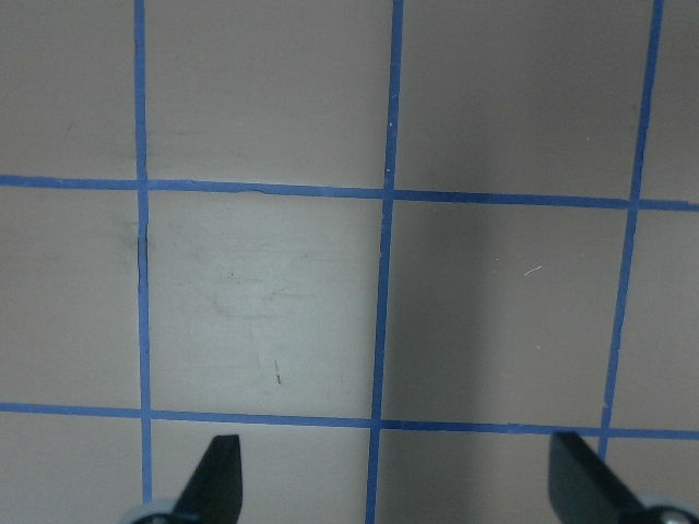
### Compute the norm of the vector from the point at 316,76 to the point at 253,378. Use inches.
Approximately 12.1 in.

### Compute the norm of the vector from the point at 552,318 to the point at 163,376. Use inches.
Approximately 15.9 in.

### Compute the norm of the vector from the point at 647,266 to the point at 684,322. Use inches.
Approximately 2.8 in.

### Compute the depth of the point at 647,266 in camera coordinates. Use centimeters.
The point at 647,266 sits about 50.6 cm away.

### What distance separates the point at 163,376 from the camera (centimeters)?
52.3 cm, roughly.

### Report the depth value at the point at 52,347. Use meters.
About 0.519 m.

